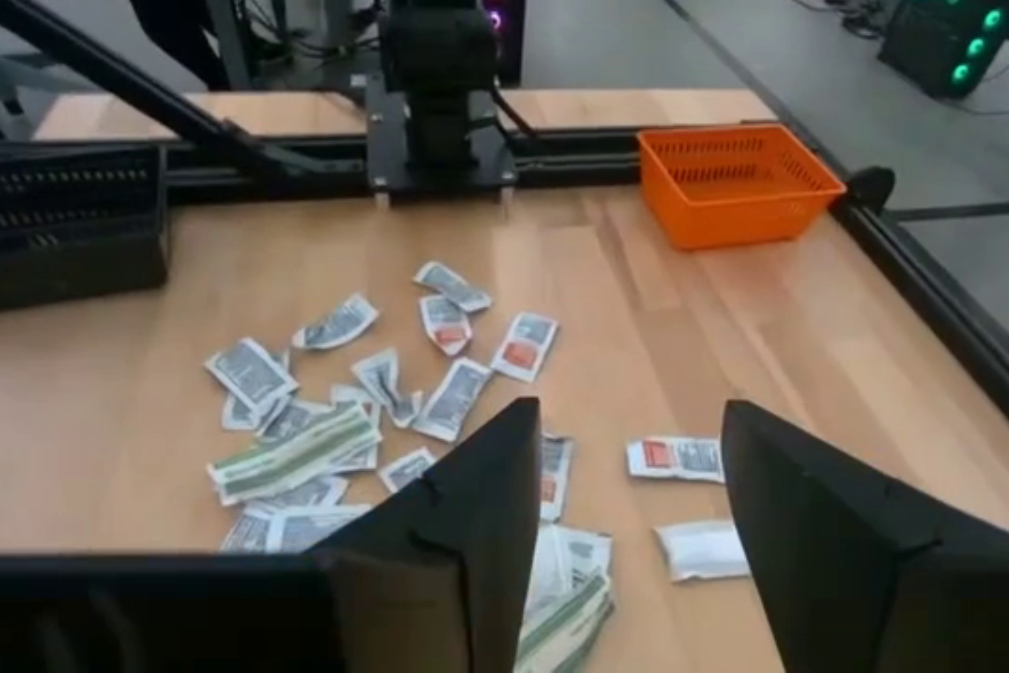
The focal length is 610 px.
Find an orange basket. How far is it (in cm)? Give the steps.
Pixel: (715, 210)
Edges: (643, 190), (839, 180)
Size in the image = √((839 − 643)² + (190 − 180)²) = 196 px
Actual size ≈ 17.0 cm
Depth = focal length × actual size ÷ size in the image = 610 × 17.0 ÷ 196 = 52.9 cm
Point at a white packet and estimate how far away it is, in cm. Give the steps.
Pixel: (704, 550)
Edges: (700, 521), (706, 577)
Size in the image = √((706 − 700)² + (577 − 521)²) = 56 px
Actual size ≈ 3.1 cm
Depth = focal length × actual size ÷ size in the image = 610 × 3.1 ÷ 56 = 33.8 cm
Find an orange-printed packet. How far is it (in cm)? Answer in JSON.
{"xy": [524, 347], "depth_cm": 42.3}
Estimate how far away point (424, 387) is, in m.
0.39
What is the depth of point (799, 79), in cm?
295.4
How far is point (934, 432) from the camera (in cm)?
42.2
